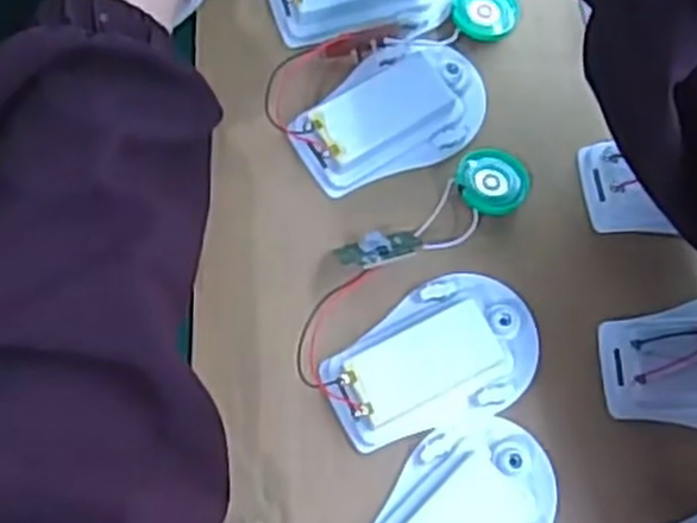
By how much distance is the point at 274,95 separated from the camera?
36.7cm

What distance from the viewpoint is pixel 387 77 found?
0.351 metres

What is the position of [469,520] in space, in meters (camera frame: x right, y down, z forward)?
(0.043, 0.091, 0.318)

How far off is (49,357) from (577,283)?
0.654 ft

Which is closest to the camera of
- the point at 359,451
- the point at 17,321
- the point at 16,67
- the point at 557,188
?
the point at 17,321

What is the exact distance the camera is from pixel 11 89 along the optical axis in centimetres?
29.5

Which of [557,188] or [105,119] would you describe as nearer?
[105,119]

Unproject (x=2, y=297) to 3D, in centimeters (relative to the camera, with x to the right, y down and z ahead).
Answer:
(-10.2, 1.1, 26.7)

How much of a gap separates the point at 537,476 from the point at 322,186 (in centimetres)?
13.6

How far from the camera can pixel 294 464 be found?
0.329m

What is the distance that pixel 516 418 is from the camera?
335 mm

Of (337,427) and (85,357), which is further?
(337,427)

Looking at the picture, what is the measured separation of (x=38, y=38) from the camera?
0.967ft

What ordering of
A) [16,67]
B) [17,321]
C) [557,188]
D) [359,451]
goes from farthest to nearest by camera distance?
[557,188] > [359,451] > [16,67] > [17,321]

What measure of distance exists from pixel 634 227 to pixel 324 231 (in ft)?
0.403

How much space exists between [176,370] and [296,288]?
0.067 metres

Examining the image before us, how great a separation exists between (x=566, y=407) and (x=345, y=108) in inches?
5.59

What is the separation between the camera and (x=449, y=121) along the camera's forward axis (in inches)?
14.04

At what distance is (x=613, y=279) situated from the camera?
352mm

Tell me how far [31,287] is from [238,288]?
8.9 centimetres

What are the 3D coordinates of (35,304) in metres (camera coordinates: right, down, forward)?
(-0.093, 0.013, 0.269)

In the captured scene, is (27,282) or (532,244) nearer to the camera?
(27,282)

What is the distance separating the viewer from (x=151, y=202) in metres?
0.293
